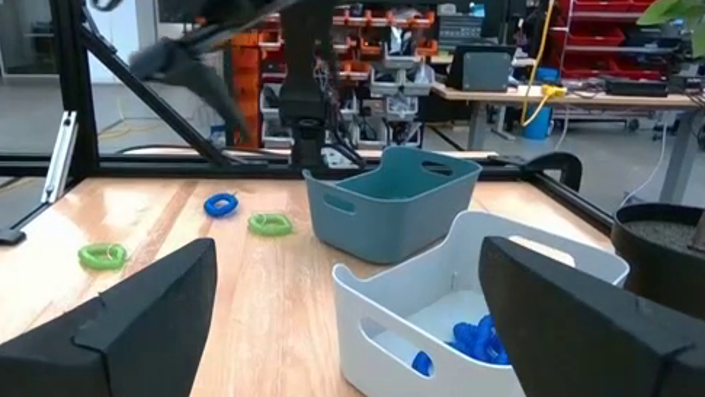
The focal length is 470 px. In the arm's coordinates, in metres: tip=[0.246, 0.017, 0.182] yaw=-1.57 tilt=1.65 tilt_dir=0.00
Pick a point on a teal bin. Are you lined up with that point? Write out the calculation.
Teal bin: pixel (383, 211)
Spot straight below the gripper: below the image
Error right in the image ≈ 0.070 m
Error up in the image ≈ 0.336 m
Image right, in the arm's axes = (cos(yaw), sin(yaw)) = (cos(-1.57), sin(-1.57)) = (0.001, -1.000)
Image up, in the arm's axes = (-sin(yaw), cos(yaw)) = (1.000, 0.001)
Move = error right * image right + error up * image up = 0.070 * (0.001, -1.000) + 0.336 * (1.000, 0.001) = (0.336, -0.070) m
Target = tip + move = (0.246, 0.017) + (0.336, -0.070) = (0.582, -0.053) m
Length of the move = sqrt(0.336^2 + (-0.070)^2) = 0.343 m
Lined up (within 0.02 m)? 0.343 >= 0.02, so no
